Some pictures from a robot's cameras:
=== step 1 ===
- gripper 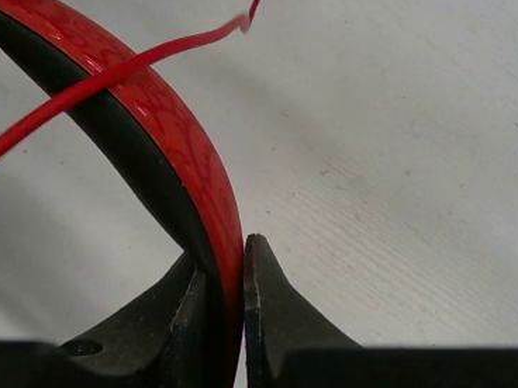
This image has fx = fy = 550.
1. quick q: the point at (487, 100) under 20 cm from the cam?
No.
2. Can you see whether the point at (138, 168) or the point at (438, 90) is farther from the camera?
the point at (438, 90)
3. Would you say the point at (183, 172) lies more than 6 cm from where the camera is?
Yes.
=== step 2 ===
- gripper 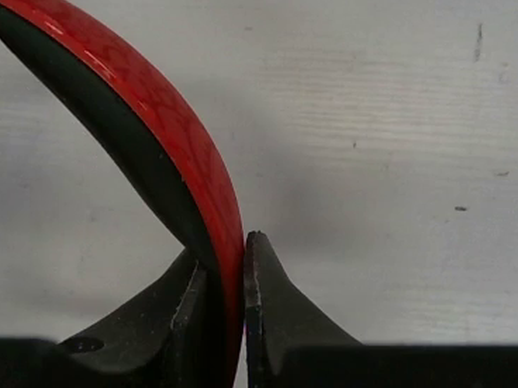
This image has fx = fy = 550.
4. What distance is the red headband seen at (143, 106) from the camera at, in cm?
About 10.8 cm from the camera.
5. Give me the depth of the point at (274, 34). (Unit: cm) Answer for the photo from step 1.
Roughly 32.8 cm.
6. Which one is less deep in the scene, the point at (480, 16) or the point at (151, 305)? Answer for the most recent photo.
The closer one is the point at (151, 305).
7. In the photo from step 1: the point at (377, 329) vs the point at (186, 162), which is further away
The more distant is the point at (377, 329).
